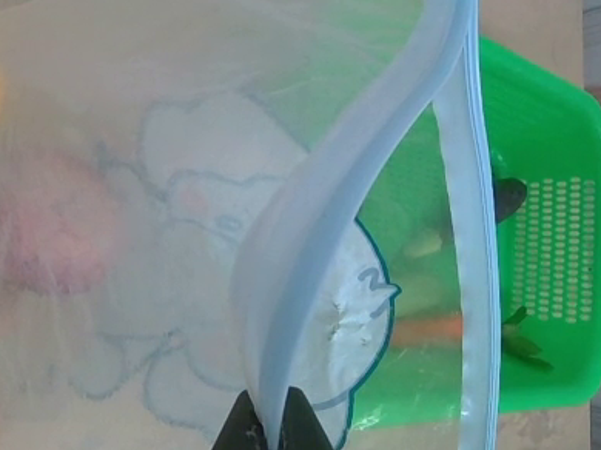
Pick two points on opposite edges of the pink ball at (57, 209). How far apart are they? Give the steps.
Physical span ≈ 7.5 cm
Opposite edges: (26, 287), (78, 161)
Span in pixels = sqrt((78 - 26)^2 + (287 - 161)^2) = 136 px
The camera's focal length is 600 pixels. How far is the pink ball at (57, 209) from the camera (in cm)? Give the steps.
Depth = focal length * physical span / span in pixels = 600 * 7.5 / 136 = 33.1 cm
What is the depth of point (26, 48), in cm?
33.2
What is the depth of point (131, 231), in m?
0.36
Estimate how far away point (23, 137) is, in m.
0.33
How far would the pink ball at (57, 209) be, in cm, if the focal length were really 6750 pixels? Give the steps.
Depth = focal length * physical span / span in pixels = 6750 * 7.5 / 136 = 372.2 cm
